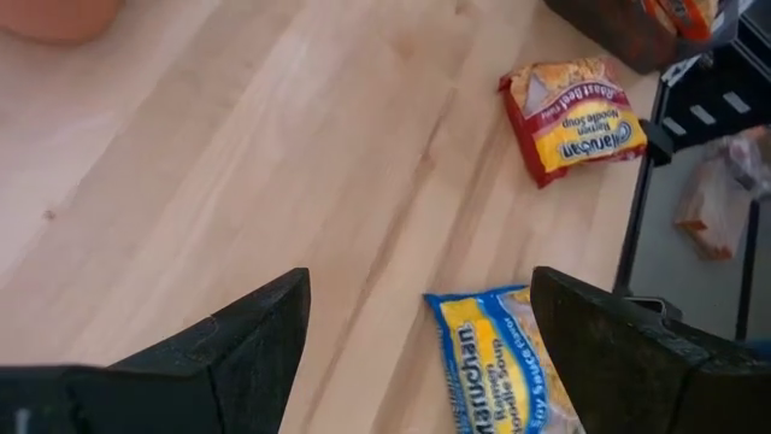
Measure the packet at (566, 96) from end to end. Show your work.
True size ≈ 9.6 cm
Endpoints: (554, 62), (589, 161)
Size in the image = sqrt((589 - 554)^2 + (161 - 62)^2) = 105 px
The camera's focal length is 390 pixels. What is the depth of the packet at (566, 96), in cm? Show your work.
Distance from the camera = focal length * true size / size in the image = 390 * 9.6 / 105 = 35.7 cm
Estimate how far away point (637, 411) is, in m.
0.07
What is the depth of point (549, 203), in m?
0.37
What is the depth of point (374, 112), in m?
0.31
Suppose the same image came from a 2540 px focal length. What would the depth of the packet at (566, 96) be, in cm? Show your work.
Distance from the camera = focal length * true size / size in the image = 2540 * 9.6 / 105 = 232.2 cm
